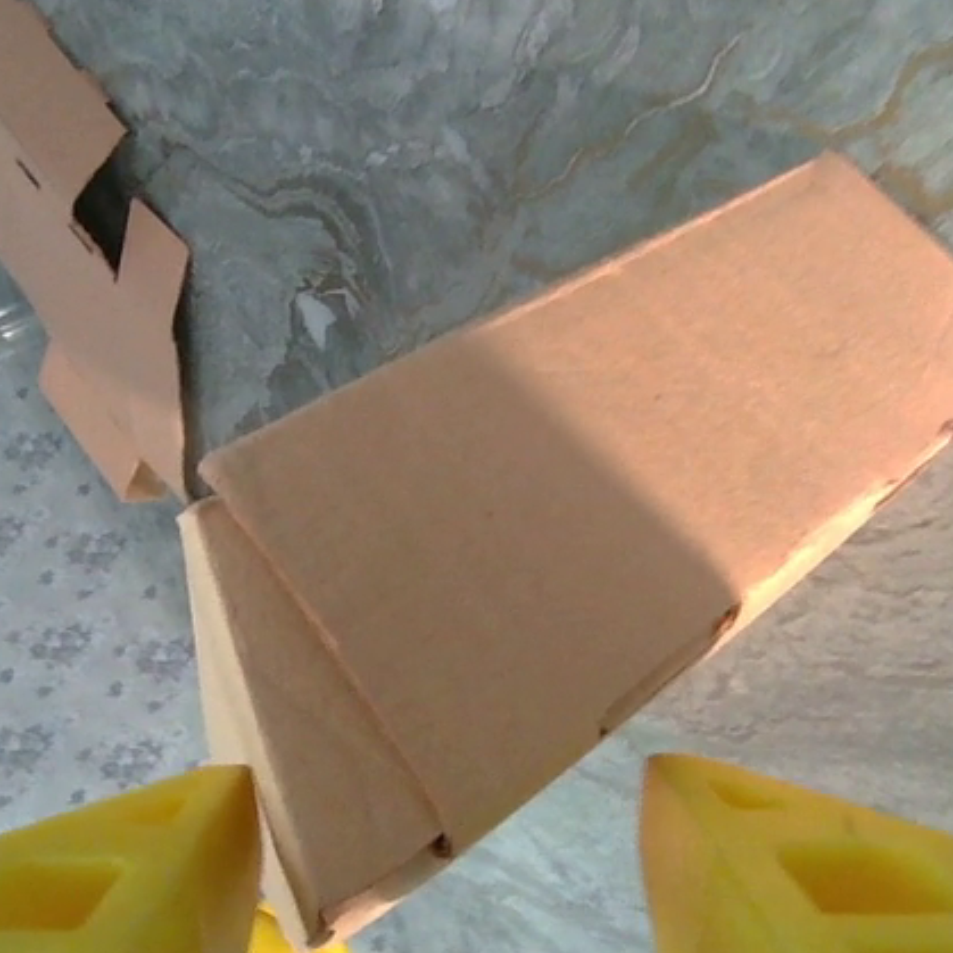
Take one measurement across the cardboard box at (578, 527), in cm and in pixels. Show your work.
Physical size ≈ 4.3 cm
Edge pixels: (440, 339), (682, 667)
Apparent size = √((682 − 440)² + (667 − 339)²) = 408 px
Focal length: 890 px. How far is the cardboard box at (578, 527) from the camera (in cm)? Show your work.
Depth = focal length × physical size ÷ apparent size = 890 × 4.3 ÷ 408 = 9.4 cm
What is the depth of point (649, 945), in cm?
31.2
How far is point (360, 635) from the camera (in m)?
0.08
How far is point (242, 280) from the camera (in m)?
0.31
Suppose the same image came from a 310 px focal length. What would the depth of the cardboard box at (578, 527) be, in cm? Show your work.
Depth = focal length × physical size ÷ apparent size = 310 × 4.3 ÷ 408 = 3.3 cm
